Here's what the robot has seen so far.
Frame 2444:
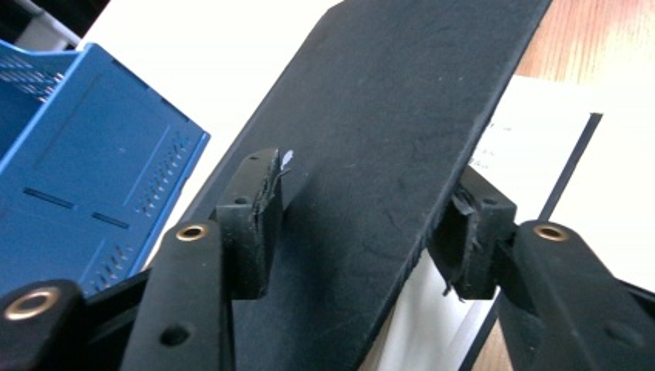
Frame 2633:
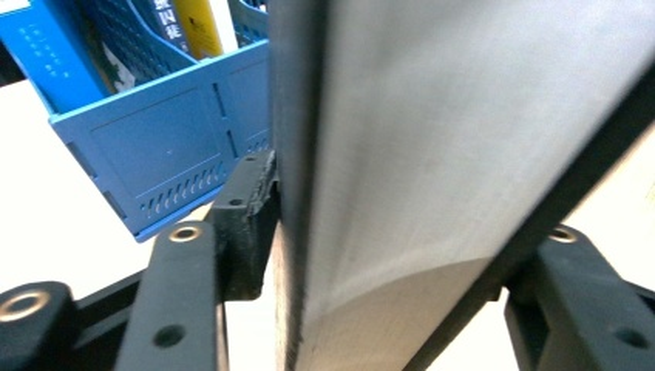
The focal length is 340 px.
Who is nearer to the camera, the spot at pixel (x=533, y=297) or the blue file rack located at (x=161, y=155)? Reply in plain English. Between the spot at pixel (x=533, y=297) and the blue file rack located at (x=161, y=155), the one more in the foreground is the spot at pixel (x=533, y=297).
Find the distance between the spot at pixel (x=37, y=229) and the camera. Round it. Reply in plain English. The z-distance from the camera to the spot at pixel (x=37, y=229) is 0.23 metres.
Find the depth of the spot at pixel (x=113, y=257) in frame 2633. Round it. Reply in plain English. From the lens, the spot at pixel (x=113, y=257) in frame 2633 is about 0.21 metres away.
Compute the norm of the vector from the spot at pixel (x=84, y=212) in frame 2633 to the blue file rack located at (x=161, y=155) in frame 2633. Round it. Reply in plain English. The actual distance between the spot at pixel (x=84, y=212) in frame 2633 and the blue file rack located at (x=161, y=155) in frame 2633 is close to 0.09 metres.
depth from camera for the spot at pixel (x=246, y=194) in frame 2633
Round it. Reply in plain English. Along the camera's viewing axis, the spot at pixel (x=246, y=194) in frame 2633 is 0.08 metres out.
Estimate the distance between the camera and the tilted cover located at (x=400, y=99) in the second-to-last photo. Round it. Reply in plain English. The distance from the camera to the tilted cover located at (x=400, y=99) in the second-to-last photo is 0.10 metres.
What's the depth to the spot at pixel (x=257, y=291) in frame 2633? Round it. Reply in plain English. Looking through the camera, the spot at pixel (x=257, y=291) in frame 2633 is about 0.08 metres away.
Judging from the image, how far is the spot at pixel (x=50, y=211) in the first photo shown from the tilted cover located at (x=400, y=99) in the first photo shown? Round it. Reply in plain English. Measured in 3D, the distance from the spot at pixel (x=50, y=211) in the first photo shown to the tilted cover located at (x=400, y=99) in the first photo shown is 0.19 metres.
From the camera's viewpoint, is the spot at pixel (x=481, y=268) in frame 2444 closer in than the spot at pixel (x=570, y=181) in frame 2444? Yes.
